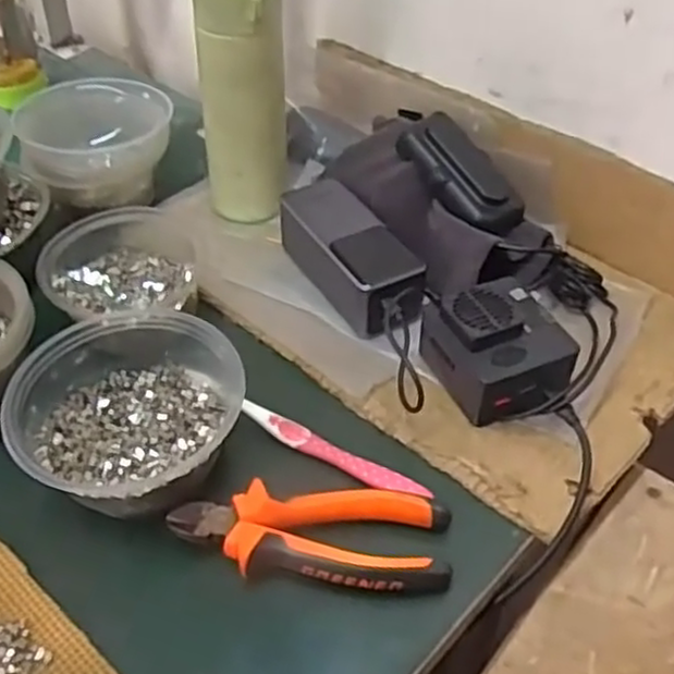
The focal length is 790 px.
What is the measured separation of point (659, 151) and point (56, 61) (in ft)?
2.064

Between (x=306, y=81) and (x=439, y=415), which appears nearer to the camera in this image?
(x=439, y=415)

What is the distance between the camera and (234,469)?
1.590 feet

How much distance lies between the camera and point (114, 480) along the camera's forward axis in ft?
1.459

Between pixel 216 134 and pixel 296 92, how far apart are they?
0.171m

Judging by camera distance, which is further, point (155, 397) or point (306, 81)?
point (306, 81)

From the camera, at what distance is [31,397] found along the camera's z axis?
0.467 metres

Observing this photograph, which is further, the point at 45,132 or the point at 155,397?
the point at 45,132

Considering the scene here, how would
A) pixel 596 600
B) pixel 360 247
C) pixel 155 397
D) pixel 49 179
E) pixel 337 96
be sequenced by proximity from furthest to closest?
pixel 337 96 > pixel 49 179 > pixel 360 247 > pixel 155 397 > pixel 596 600

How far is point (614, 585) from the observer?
45.9 centimetres

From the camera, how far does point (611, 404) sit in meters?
0.515

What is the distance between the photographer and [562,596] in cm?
45.3

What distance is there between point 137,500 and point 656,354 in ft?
1.164

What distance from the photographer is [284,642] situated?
41.5 centimetres

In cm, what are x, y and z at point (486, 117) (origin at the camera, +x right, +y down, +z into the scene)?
(11.5, -17.1, 61.5)

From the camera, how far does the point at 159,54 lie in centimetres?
91.3

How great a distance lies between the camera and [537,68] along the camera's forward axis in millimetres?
587

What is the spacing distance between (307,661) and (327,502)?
0.083 m

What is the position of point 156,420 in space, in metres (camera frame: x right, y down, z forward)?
(-0.113, 0.052, 0.493)

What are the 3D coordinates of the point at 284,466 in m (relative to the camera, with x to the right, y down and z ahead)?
(-0.032, 0.079, 0.486)

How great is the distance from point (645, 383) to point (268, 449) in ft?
0.822

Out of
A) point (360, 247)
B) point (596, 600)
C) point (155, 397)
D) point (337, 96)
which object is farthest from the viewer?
point (337, 96)

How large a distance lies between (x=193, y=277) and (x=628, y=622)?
348 millimetres
